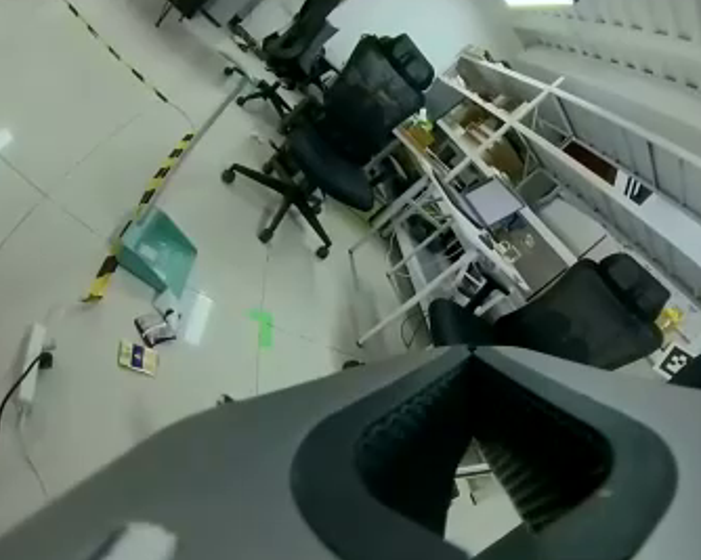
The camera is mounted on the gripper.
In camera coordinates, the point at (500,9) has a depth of 279.8 cm.
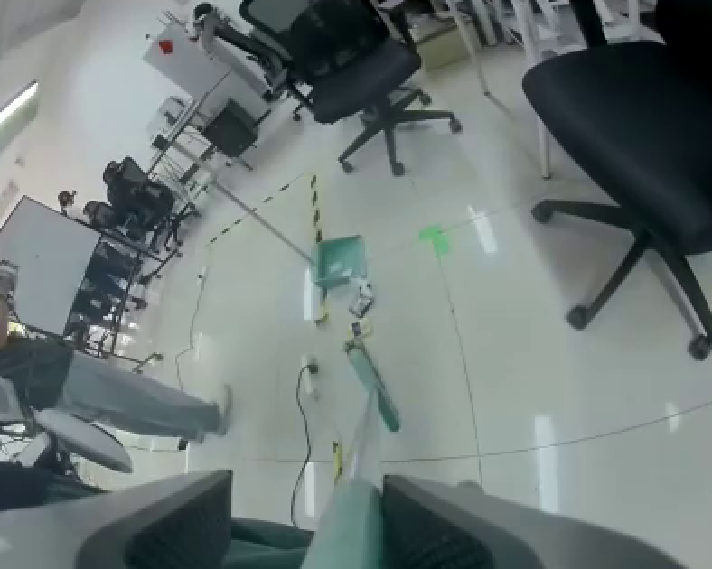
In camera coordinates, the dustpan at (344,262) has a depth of 128.9 cm.
